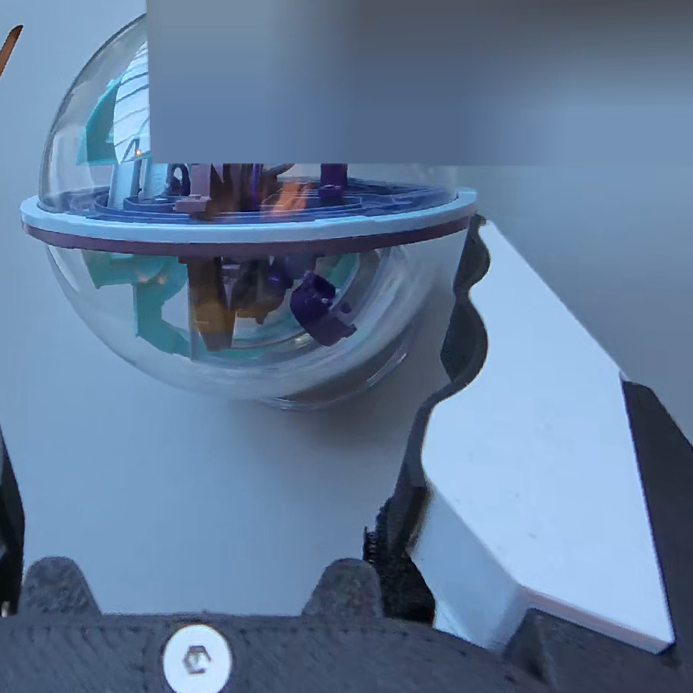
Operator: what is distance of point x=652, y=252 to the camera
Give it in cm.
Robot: ~28 cm
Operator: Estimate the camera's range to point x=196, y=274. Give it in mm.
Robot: ~174 mm
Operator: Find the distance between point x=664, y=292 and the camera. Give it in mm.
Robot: ~271 mm
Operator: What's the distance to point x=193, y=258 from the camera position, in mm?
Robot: ~149 mm
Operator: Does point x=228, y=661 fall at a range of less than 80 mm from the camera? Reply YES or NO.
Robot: YES
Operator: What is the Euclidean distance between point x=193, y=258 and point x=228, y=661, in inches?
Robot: ~4 in
